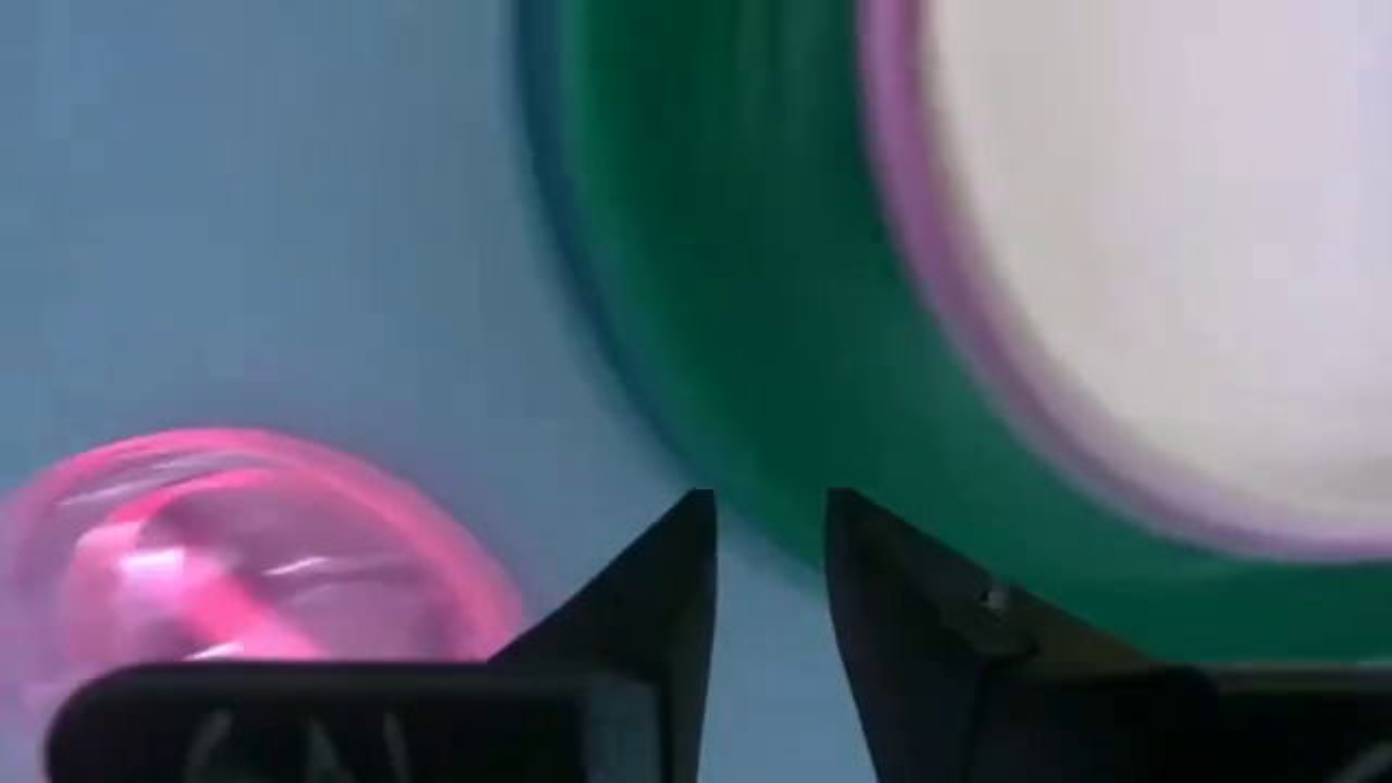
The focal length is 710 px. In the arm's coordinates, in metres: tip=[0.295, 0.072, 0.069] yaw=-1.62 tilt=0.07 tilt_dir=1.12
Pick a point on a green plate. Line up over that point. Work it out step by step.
Green plate: at (794, 368)
Going straight down, the gripper lands at: (761, 387)
Gap right in the image ≈ 0.008 m
Gap up in the image ≈ 0.004 m
Image right, in the arm's axes = (cos(yaw), sin(yaw)) = (cos(-1.62), sin(-1.62)) = (-0.049, -0.999)
Image up, in the arm's axes = (-sin(yaw), cos(yaw)) = (0.999, -0.049)
Move = gap right × image right + gap up × image up = 0.008 × (-0.049, -0.999) + 0.004 × (0.999, -0.049) = (0.004, -0.008) m
New position = tip + move = (0.295, 0.072) + (0.004, -0.008) = (0.299, 0.064) m
Length of the move = √(0.004² + (-0.008)²) = 0.009 m
Lined up before the move (within 0.02 m)? 0.009 < 0.02, so yes
